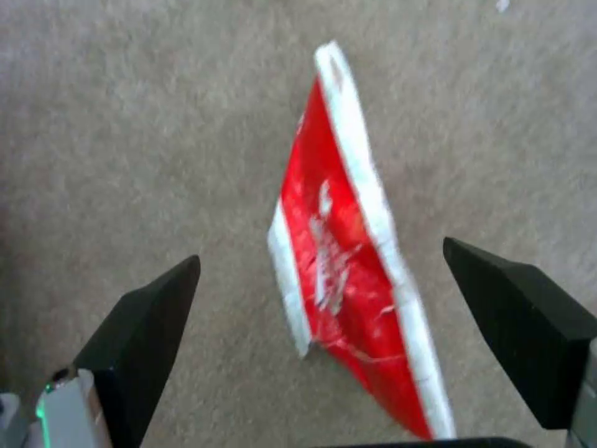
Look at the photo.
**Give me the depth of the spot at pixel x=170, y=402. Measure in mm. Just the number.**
196

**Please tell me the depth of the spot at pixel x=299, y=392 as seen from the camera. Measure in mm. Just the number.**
207

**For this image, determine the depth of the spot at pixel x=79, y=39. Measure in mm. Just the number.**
231

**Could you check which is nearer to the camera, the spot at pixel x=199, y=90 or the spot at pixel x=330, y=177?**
spot at pixel x=330, y=177

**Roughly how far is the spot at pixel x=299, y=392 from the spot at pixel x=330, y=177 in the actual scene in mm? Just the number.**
114

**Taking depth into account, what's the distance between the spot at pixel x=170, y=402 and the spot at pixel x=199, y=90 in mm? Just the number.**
168

